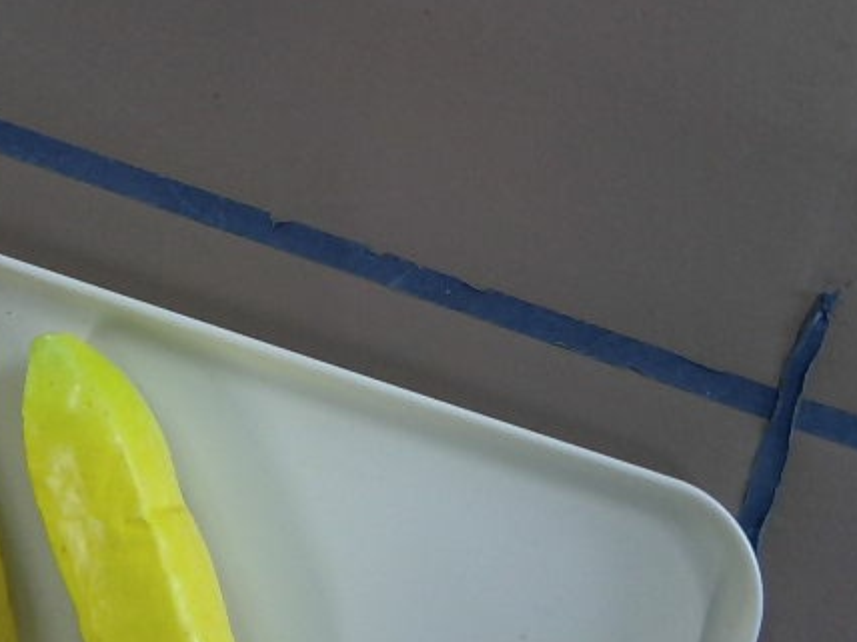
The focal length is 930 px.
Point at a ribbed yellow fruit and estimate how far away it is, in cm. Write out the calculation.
Position in the image: (131, 553)
Edges: (59, 562), (194, 525)
Apparent span = sqrt((194 - 59)**2 + (562 - 525)**2) = 140 px
Actual span ~ 3.6 cm
Depth = focal length * actual span / apparent span = 930 * 3.6 / 140 = 23.9 cm
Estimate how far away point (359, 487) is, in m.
0.276
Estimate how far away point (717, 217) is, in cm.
28.9
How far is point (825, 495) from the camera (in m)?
0.282
